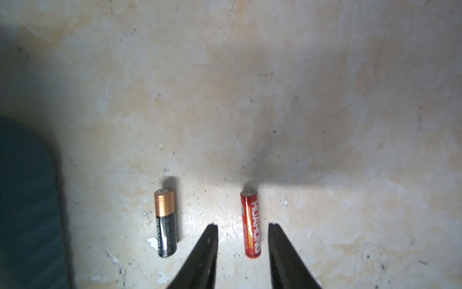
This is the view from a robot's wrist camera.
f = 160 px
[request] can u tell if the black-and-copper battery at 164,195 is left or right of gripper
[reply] left
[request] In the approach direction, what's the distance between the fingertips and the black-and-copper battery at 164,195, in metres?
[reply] 0.030m
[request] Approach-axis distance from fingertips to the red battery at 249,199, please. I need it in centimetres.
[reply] 2.9cm
